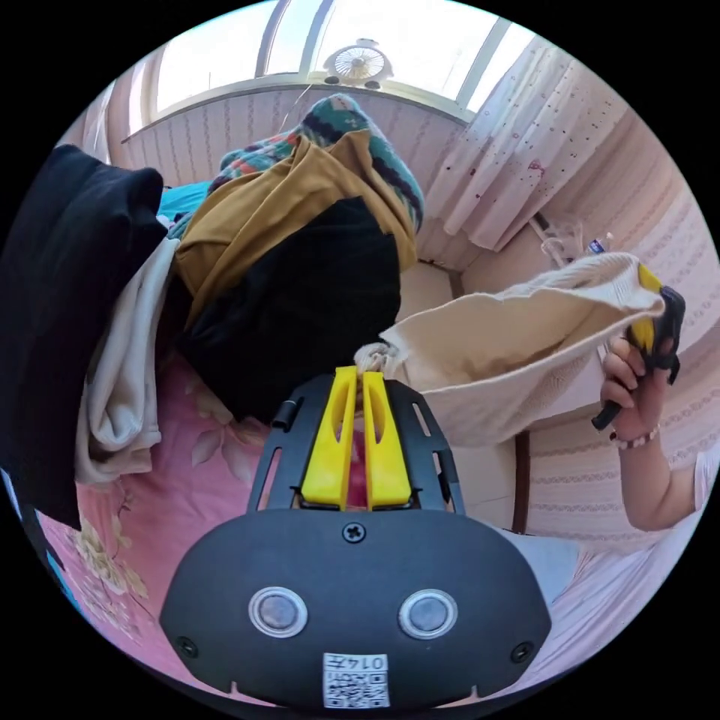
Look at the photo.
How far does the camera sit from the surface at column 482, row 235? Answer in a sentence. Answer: Measured from the camera, the surface at column 482, row 235 is 1.039 m away.
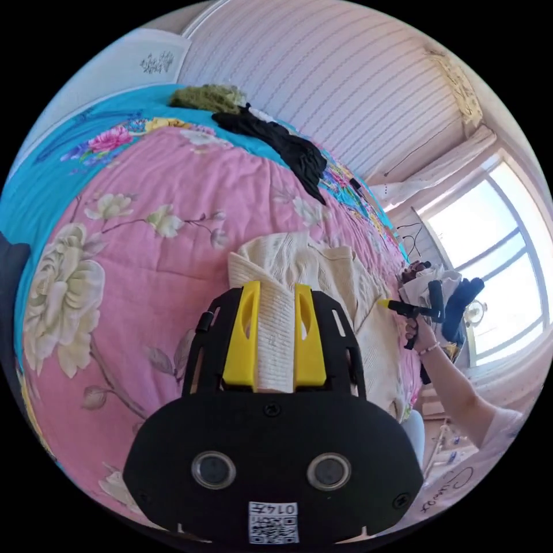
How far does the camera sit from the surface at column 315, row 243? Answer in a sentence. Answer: Measured from the camera, the surface at column 315, row 243 is 0.388 m away.
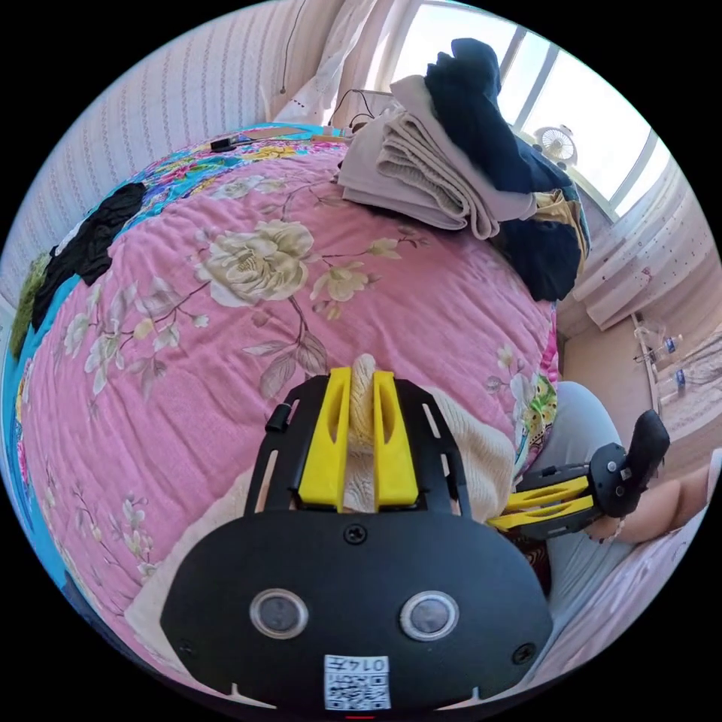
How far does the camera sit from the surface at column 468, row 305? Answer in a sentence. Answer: Measured from the camera, the surface at column 468, row 305 is 0.309 m away.
